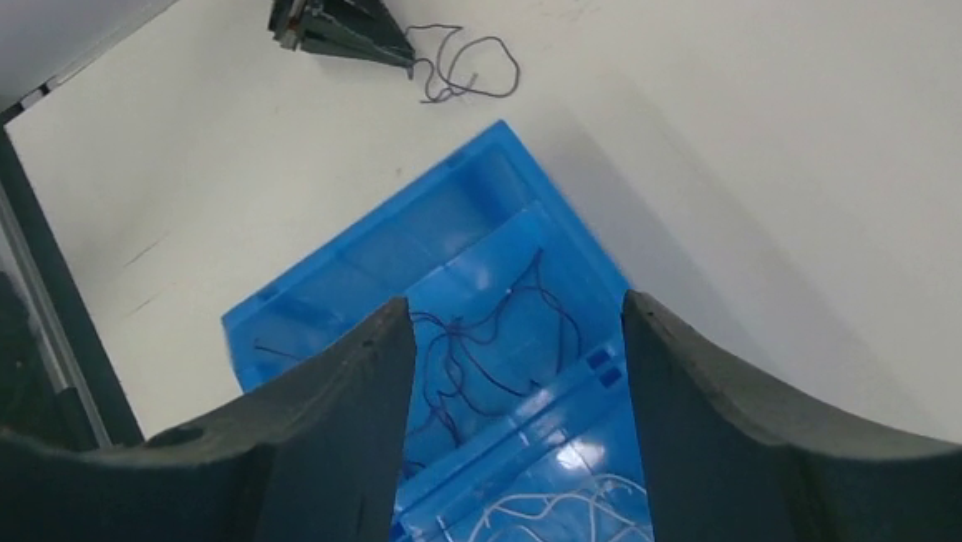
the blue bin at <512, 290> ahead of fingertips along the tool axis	7.1 in.
